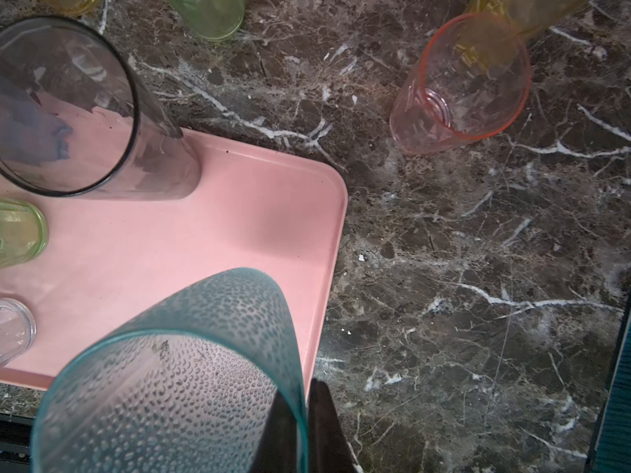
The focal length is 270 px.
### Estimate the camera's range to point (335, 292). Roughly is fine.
29 centimeters.

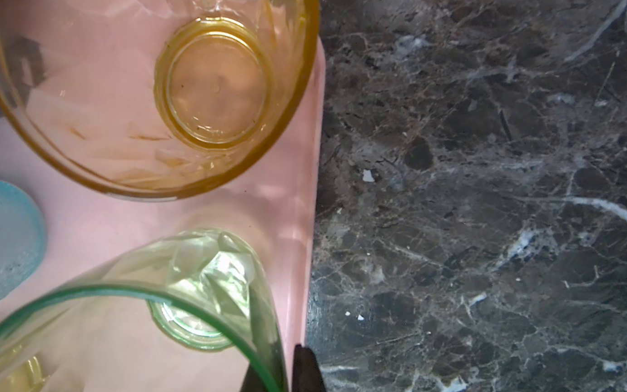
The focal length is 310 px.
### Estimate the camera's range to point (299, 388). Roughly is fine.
7 centimeters.

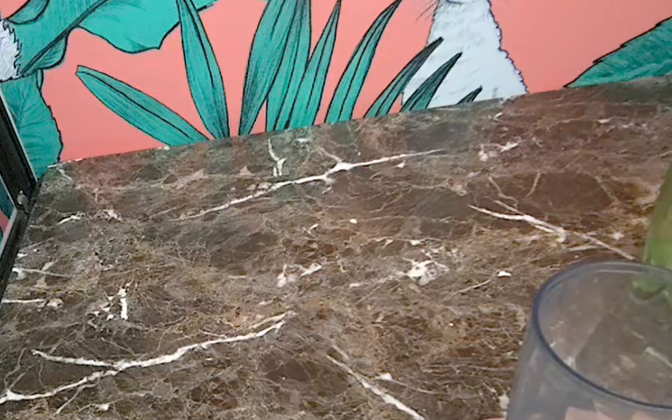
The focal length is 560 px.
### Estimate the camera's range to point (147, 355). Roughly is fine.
45 centimeters.

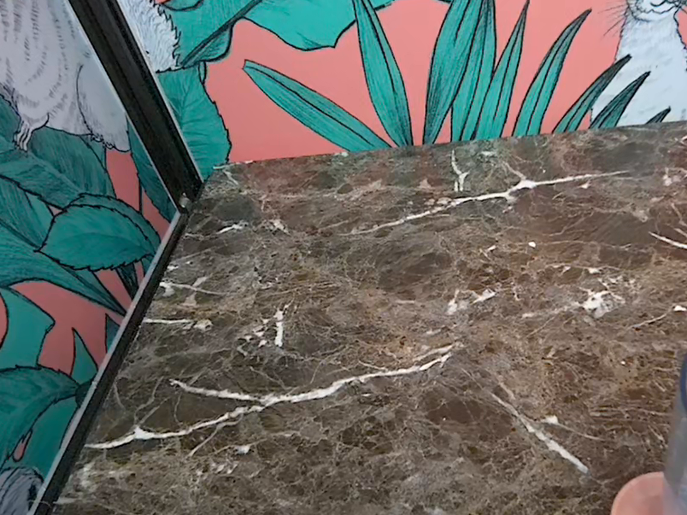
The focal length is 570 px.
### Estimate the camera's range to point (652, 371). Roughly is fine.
38 centimeters.

